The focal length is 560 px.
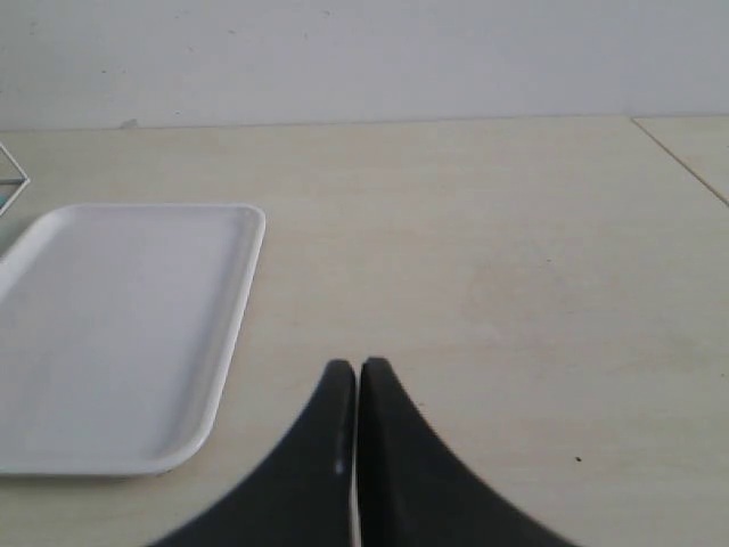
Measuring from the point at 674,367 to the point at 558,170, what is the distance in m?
0.262

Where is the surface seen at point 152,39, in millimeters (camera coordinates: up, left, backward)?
(223, 223, -599)

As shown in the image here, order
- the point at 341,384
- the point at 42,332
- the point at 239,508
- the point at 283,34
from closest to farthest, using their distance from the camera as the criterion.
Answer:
the point at 239,508
the point at 341,384
the point at 42,332
the point at 283,34

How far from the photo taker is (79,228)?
1.585 ft

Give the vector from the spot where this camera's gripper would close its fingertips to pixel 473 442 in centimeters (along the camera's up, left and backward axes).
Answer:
(-7.4, -6.1, -18.9)

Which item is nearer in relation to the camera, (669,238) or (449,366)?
(449,366)

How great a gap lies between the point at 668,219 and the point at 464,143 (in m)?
0.220

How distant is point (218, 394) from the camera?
338 millimetres

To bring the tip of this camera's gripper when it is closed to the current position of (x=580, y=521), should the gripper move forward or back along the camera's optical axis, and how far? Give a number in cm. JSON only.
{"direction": "forward", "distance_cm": 15.3}

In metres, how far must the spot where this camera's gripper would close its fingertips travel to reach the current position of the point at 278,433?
0.214

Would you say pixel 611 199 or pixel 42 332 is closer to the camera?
pixel 42 332

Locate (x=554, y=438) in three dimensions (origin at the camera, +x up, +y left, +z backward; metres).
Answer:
(-0.103, -0.105, -0.311)

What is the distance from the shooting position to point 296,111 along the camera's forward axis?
654 mm

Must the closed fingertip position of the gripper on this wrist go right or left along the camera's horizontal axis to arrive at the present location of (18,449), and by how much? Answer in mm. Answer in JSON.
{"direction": "left", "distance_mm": 188}

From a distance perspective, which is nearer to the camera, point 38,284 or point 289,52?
point 38,284

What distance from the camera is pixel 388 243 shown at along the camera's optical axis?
1.530 feet

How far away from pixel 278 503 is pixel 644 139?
0.657 m

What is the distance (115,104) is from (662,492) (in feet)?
2.062

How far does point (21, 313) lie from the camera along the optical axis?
0.398 metres

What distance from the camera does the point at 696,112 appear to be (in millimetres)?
673

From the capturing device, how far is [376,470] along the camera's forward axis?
8.2cm

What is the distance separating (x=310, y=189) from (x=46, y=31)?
13.03 inches

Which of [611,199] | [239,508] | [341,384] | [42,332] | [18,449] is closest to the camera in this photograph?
[239,508]

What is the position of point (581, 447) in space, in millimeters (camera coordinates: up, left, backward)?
(-107, -118, -306)

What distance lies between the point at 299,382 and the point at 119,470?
107mm

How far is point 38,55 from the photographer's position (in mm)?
605

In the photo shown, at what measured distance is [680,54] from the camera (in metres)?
0.627
